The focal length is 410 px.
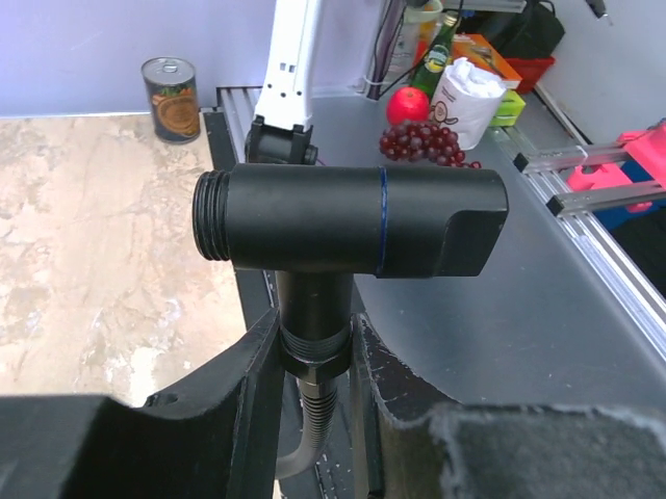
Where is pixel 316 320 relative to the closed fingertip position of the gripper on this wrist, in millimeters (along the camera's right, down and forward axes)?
(2, -5, -34)

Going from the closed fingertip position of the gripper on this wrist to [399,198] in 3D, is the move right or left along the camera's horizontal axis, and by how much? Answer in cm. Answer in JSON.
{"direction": "right", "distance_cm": 2.1}

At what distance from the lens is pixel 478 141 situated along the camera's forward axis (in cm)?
77.8

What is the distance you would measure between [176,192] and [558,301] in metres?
0.585

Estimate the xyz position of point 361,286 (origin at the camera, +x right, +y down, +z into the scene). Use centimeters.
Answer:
(2.9, 4.5, 54.5)

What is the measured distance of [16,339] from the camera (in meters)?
0.434

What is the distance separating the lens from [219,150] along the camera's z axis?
2.195 feet

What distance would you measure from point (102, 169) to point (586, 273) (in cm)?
76.1

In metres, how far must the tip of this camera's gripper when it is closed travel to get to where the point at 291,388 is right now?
0.338

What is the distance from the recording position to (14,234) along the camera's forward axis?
1.667 ft

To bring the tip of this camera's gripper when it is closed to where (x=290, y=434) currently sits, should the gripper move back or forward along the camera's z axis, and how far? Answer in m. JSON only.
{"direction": "forward", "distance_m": 0.281}

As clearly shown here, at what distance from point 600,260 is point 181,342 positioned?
648mm

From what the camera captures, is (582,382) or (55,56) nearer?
(582,382)

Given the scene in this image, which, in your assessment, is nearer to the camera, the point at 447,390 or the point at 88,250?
the point at 447,390

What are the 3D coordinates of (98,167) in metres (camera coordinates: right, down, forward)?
(-0.359, -0.126, 0.597)

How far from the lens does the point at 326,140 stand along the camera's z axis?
28.25 inches

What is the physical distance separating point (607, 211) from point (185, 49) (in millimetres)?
836

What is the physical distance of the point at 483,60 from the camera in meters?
0.828

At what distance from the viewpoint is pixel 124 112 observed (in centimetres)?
68.3

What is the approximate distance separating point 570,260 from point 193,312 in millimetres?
576

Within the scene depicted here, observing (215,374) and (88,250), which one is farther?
(88,250)

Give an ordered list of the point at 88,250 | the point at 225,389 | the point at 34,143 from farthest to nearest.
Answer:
the point at 34,143 → the point at 88,250 → the point at 225,389

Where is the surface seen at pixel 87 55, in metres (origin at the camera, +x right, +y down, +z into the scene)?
(-0.400, -0.313, 0.637)

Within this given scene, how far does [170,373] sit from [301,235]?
1.383ft

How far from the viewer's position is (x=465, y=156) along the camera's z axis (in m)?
0.697

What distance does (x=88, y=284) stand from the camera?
0.486 meters

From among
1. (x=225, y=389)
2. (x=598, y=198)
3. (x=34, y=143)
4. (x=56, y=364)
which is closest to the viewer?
(x=225, y=389)
